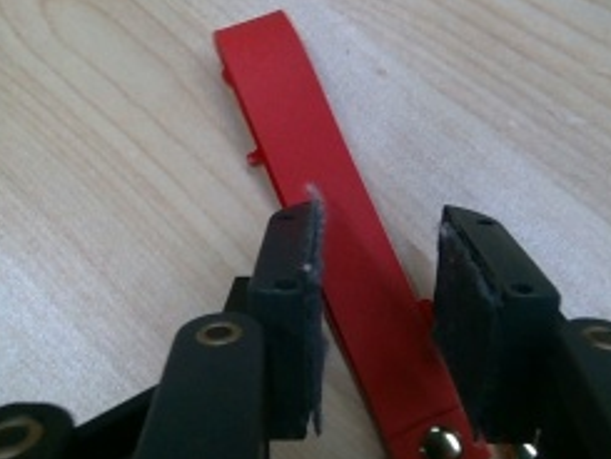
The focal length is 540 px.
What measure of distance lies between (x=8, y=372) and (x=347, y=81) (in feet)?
0.305

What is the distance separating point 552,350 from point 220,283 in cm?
6.7

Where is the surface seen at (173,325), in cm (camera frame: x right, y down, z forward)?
(-2.6, 1.9, 11.1)

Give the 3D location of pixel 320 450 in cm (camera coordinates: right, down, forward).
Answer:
(0.3, 4.3, 10.4)

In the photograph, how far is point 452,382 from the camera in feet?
0.285

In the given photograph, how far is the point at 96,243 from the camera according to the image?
11.6cm

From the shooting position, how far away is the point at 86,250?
0.115 meters

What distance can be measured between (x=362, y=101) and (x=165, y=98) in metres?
0.044

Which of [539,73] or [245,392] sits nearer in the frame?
[245,392]

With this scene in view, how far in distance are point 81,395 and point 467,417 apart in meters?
0.074

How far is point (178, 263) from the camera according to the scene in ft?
0.375

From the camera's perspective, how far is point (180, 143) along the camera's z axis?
0.121 metres

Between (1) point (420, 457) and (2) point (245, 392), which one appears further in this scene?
(1) point (420, 457)

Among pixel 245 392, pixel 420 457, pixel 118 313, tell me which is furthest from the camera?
pixel 118 313

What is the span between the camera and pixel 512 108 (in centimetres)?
12.1

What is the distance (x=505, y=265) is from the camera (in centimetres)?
7.3

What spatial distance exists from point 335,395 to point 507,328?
3.9 cm

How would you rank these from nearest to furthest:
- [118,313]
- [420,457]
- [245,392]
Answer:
[245,392]
[420,457]
[118,313]

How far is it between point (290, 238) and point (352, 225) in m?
0.015

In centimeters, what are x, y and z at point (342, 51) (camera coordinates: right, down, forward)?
(0.9, -4.1, 12.6)

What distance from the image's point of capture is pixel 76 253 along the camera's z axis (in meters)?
0.115

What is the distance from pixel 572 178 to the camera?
0.117 m

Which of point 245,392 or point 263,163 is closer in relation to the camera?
point 245,392
